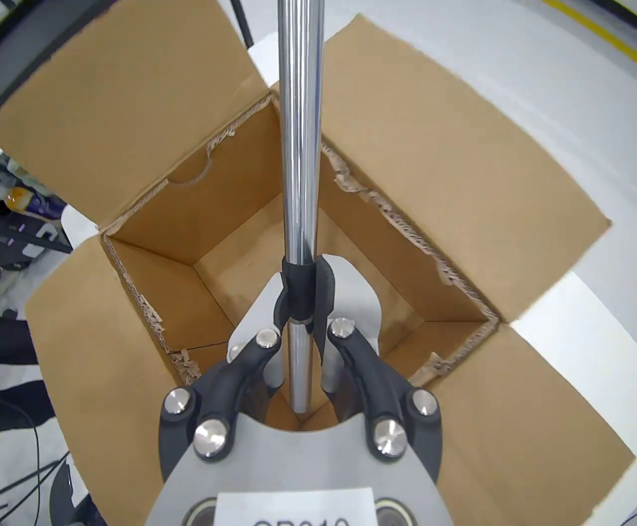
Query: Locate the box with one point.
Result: column 448, row 175
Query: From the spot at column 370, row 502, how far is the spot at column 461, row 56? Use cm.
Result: 174.1 centimeters
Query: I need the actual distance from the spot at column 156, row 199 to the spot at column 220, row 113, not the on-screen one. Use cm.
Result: 11.3 centimeters
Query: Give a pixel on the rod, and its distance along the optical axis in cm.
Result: column 298, row 148, 9.6 centimeters
